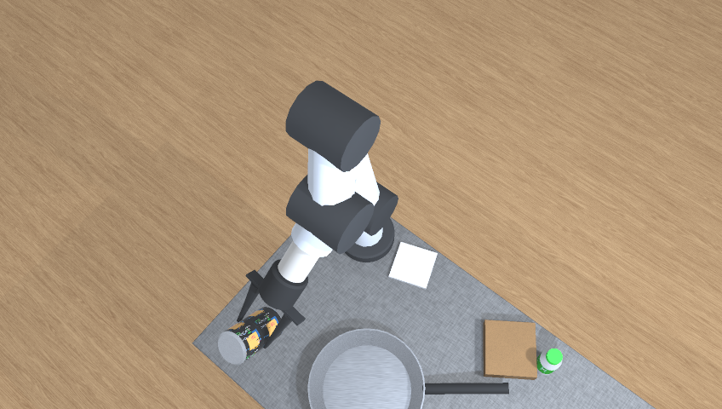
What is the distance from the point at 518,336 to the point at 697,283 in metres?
1.274

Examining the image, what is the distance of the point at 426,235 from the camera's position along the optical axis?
7.900 ft

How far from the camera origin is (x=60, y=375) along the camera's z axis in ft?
7.381

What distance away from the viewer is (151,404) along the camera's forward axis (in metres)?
2.195

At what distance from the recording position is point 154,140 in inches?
103.66

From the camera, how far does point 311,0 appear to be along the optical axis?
2904 mm

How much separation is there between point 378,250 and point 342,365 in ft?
0.862

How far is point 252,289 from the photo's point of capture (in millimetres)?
1158

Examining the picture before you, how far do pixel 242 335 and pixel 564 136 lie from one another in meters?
1.811

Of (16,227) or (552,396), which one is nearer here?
(552,396)

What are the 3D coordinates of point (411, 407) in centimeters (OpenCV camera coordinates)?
(10.4, 41.7, 131.9)

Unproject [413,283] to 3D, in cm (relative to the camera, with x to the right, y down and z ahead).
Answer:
(11.7, 17.6, 143.7)

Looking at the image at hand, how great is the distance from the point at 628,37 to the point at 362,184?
2088mm

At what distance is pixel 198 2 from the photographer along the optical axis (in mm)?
2926

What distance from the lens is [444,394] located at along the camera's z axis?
4.270 feet

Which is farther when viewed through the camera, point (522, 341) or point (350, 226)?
point (522, 341)

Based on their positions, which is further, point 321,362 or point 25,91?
point 25,91
